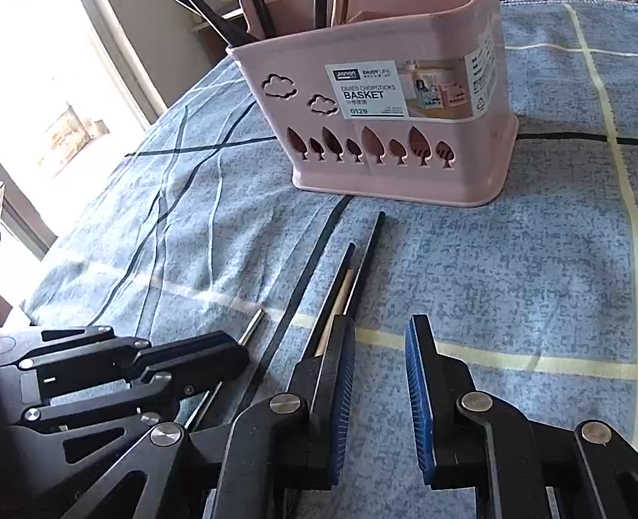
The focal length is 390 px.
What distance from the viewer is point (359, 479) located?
137mm

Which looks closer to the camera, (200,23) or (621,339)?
(621,339)

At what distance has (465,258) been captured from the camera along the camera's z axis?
18.0cm

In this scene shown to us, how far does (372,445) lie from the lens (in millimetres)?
144

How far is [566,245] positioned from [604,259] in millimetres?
21

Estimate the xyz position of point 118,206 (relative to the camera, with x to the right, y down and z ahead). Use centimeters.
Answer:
(-21.6, -5.2, 37.5)

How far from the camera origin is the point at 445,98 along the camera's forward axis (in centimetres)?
16.1

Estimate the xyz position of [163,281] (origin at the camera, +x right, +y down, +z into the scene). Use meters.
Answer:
(-0.110, 0.017, 0.261)

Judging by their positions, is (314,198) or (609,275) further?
(314,198)

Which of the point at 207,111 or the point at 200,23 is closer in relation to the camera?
the point at 207,111

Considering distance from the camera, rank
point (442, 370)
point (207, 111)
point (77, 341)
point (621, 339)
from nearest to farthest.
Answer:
point (442, 370) < point (621, 339) < point (77, 341) < point (207, 111)

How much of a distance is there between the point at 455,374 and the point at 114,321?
24.7 centimetres

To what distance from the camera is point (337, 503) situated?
134 mm

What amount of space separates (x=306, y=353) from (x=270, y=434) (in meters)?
0.111

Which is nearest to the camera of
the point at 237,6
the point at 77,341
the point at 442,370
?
the point at 442,370

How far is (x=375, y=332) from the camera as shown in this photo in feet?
0.579

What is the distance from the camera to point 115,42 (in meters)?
1.115

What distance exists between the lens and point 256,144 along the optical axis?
0.327m

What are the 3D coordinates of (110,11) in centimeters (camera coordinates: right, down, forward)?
(-76.8, -82.2, 100.8)

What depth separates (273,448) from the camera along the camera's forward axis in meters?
0.069

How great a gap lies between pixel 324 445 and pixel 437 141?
6.31 inches

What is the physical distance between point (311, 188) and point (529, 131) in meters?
0.154

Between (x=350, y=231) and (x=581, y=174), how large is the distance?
0.140m
